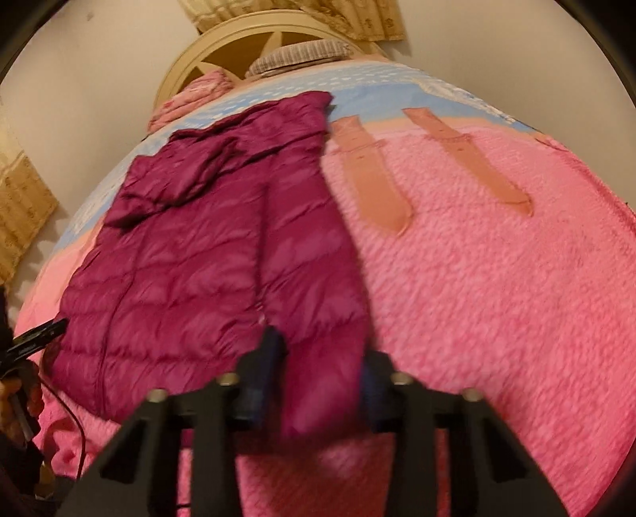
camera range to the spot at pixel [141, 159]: 15 in
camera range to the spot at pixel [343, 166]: 9 in
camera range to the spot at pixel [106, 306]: 7 in
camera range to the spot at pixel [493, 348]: 4 in
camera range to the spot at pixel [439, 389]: 4 in
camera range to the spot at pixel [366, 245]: 6 in
